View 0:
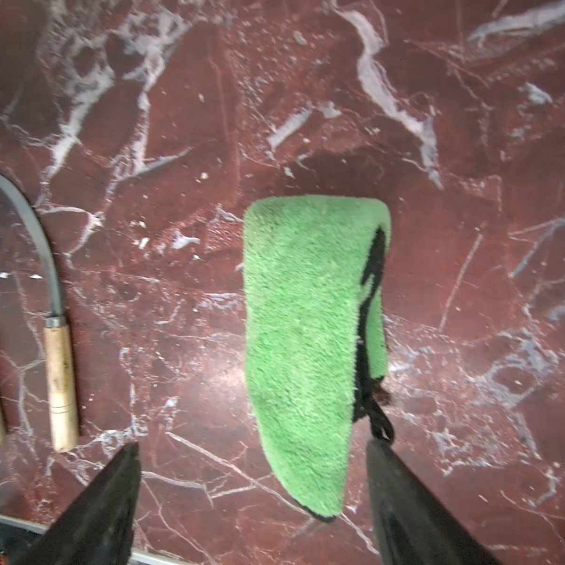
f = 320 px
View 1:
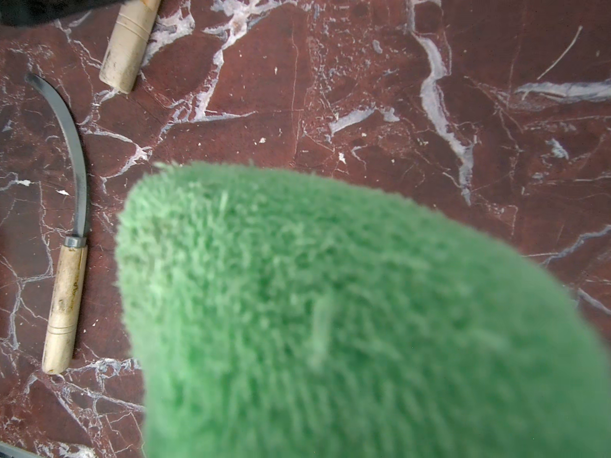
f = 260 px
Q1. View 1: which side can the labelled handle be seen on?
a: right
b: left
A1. b: left

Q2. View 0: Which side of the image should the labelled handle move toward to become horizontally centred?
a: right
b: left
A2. a: right

